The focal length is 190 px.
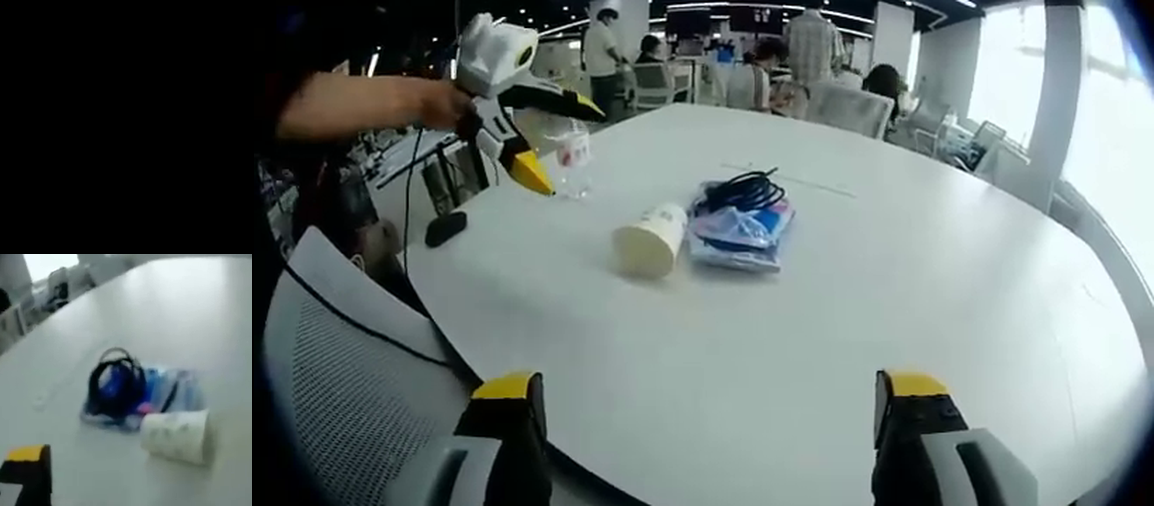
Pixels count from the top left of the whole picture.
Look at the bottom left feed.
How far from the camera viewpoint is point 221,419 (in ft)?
0.840

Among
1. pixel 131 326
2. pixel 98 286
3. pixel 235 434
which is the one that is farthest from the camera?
pixel 98 286

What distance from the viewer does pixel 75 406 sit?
376 millimetres

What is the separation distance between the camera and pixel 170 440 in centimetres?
20.9

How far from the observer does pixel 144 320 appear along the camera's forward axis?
22.87 inches

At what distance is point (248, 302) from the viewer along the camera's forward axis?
510 millimetres

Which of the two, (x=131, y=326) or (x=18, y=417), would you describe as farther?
(x=131, y=326)

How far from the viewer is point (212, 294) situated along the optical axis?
624 millimetres

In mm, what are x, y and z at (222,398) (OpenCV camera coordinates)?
(162, 34, 282)

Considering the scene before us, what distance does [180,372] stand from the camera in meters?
0.334

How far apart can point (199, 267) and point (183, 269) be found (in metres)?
0.122

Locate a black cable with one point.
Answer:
(120, 390)

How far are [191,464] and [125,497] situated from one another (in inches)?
3.97

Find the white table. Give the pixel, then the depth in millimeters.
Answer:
[219, 321], 460 millimeters

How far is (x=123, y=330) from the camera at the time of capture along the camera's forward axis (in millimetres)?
570

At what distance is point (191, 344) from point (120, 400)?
0.746ft

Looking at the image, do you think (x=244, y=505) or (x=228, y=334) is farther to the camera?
(x=228, y=334)

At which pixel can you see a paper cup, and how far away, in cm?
(175, 435), 20.8 cm

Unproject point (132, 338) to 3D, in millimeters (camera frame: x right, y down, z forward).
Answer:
(17, -117, 515)

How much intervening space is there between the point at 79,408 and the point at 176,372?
0.205 metres
